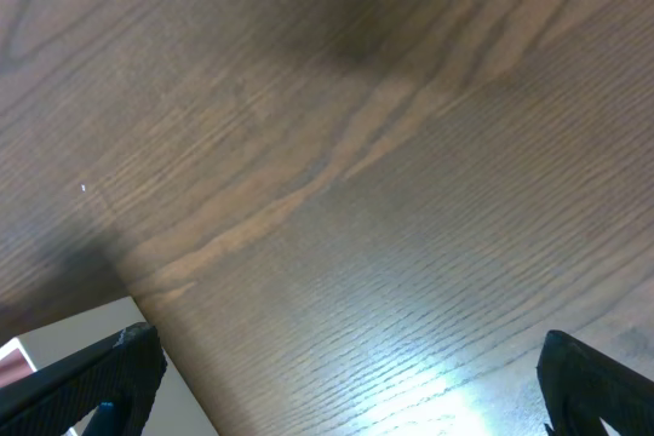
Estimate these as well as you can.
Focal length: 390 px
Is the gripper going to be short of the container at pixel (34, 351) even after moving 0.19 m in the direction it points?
Nope.
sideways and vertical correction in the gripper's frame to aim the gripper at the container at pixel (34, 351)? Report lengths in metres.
0.182 m to the left, 0.095 m down.
